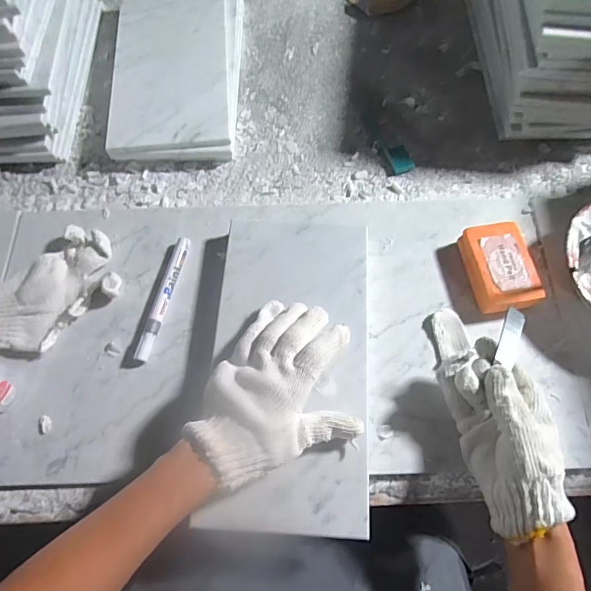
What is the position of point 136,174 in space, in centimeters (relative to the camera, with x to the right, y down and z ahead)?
(-20.5, -15.6, 56.2)

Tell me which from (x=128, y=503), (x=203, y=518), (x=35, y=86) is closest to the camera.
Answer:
(x=128, y=503)

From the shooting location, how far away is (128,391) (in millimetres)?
443

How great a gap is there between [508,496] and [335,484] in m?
0.142

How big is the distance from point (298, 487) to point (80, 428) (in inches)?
8.89

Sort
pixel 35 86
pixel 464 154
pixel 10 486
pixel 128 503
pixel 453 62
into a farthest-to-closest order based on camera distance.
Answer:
pixel 453 62 → pixel 464 154 → pixel 35 86 → pixel 10 486 → pixel 128 503

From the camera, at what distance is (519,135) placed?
556 millimetres

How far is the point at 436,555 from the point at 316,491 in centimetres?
17.9

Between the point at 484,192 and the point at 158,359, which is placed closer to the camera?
the point at 158,359

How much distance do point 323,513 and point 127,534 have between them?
6.27 inches

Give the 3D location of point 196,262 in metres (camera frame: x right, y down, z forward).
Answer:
(-0.113, -0.038, 0.497)

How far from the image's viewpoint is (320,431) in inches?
14.55

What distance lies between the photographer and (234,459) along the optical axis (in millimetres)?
334

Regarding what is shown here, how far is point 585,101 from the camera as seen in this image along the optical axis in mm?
505

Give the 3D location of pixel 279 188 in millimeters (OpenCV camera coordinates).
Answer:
(-20, -136, 551)

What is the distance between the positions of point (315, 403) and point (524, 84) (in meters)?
0.426

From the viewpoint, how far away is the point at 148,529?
0.985 ft

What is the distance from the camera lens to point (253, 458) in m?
0.340

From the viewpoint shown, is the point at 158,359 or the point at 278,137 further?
the point at 278,137

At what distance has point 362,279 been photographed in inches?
17.86

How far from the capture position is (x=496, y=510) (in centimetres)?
37.0

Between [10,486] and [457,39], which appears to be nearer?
[10,486]

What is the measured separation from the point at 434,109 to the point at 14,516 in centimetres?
68.1
